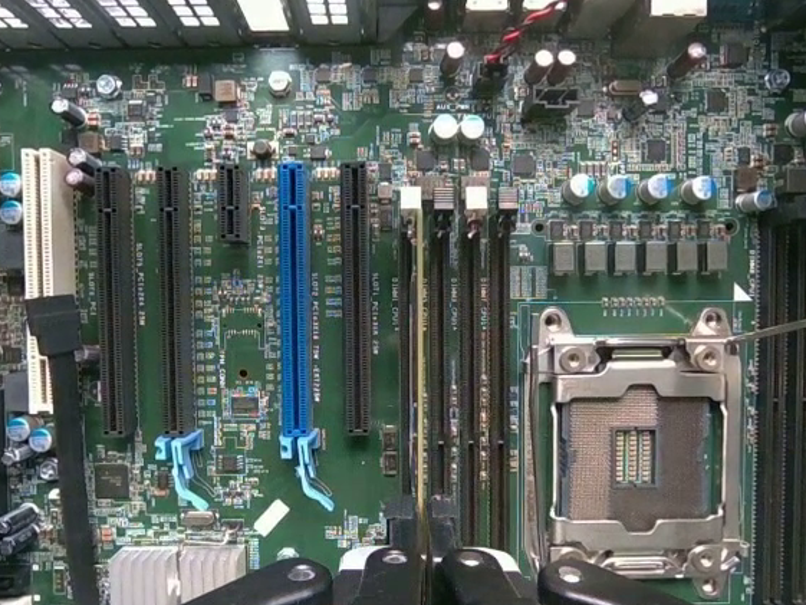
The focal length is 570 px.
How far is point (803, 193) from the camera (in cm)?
19.1
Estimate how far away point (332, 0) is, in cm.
16.6
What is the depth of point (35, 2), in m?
0.164
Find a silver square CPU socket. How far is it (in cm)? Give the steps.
Position in the image: (641, 446)
Edge pixels: (550, 454), (740, 449)
Span in pixels = √((740 - 550)² + (454 - 449)²) = 190 px
Real span ≈ 6.7 cm
Depth = focal length · real span / span in pixels = 570 · 6.7 / 190 = 20.1 cm
